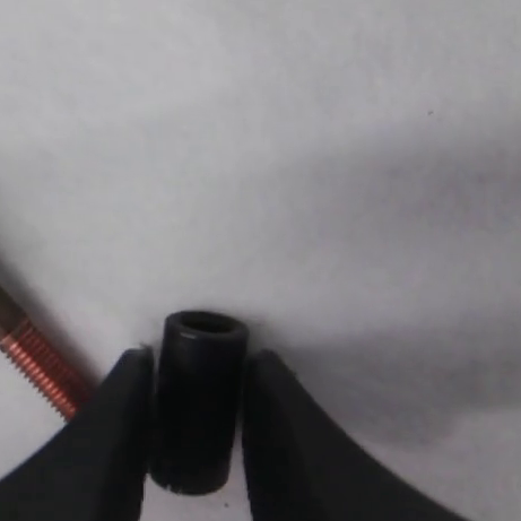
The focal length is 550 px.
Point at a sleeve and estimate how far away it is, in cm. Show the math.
Pixel: (200, 409)
Edges: (184, 494), (208, 312)
Size in the image = sqrt((208 - 184)^2 + (494 - 312)^2) = 184 px
True size: about 3.6 cm
Depth = focal length * true size / size in the image = 550 * 3.6 / 184 = 10.8 cm
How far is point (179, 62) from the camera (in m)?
0.118
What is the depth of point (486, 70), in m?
0.110
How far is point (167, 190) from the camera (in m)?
0.122
